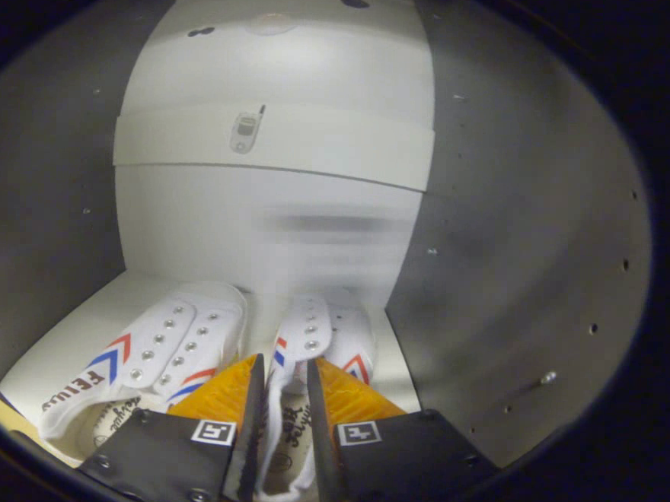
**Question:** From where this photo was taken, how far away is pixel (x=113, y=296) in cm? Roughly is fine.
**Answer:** 19 cm

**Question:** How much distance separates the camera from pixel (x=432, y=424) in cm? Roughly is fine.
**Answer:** 6 cm

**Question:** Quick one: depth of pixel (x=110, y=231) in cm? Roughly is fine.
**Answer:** 21 cm

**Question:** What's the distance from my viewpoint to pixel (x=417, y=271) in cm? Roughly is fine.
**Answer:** 21 cm

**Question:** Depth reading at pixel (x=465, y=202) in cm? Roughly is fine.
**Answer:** 15 cm

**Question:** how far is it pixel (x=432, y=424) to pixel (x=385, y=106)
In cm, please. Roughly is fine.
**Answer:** 25 cm

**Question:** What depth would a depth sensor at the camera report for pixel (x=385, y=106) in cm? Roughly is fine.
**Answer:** 19 cm

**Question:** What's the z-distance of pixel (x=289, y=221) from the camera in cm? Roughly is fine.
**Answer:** 23 cm

